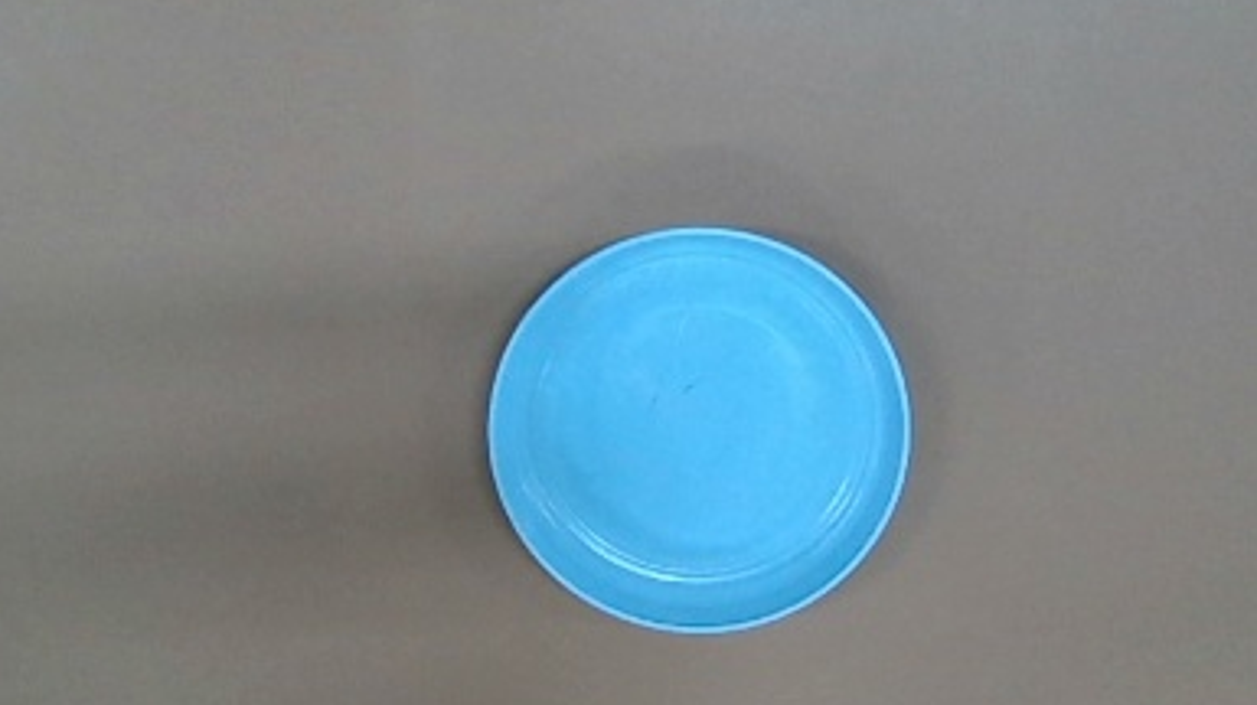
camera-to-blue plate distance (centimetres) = 61.0
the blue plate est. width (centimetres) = 19.7
